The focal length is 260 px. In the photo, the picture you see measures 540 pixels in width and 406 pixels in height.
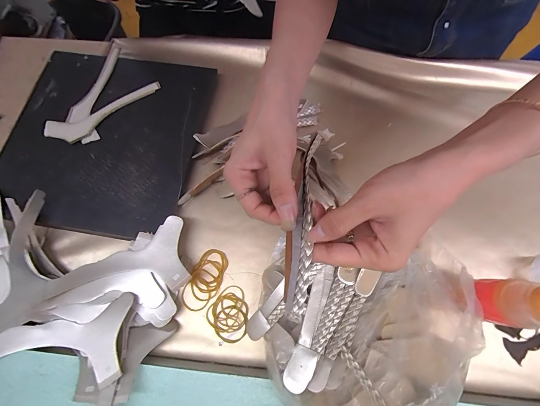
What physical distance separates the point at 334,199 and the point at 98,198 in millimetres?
331

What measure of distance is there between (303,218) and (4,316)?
1.163 ft

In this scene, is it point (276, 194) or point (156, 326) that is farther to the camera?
point (156, 326)

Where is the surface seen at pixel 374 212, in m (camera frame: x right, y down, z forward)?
(0.072, 0.007, 0.180)

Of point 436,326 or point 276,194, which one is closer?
point 276,194

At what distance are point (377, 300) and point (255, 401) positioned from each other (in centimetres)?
18.4

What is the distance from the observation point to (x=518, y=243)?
14.57 inches

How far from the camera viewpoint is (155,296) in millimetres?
332

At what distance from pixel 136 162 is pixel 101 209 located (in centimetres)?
8.4

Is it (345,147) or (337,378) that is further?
(345,147)

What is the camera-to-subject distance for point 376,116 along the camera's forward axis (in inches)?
17.28

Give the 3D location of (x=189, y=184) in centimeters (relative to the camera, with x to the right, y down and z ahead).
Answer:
(-11.9, -2.8, 38.4)

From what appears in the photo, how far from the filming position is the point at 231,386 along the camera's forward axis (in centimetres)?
30.5

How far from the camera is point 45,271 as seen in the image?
359 mm

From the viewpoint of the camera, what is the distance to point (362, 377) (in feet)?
0.862

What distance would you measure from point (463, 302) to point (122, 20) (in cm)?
136.4

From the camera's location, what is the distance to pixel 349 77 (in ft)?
1.482

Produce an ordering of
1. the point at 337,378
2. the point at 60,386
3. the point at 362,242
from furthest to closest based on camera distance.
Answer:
1. the point at 60,386
2. the point at 337,378
3. the point at 362,242

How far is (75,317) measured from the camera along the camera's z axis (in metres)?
0.322

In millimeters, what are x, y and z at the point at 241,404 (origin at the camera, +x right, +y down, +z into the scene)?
(-33, 230, 298)

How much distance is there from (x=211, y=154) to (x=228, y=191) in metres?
0.065

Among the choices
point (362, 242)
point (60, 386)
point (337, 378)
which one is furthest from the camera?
point (60, 386)

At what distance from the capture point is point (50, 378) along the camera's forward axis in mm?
309
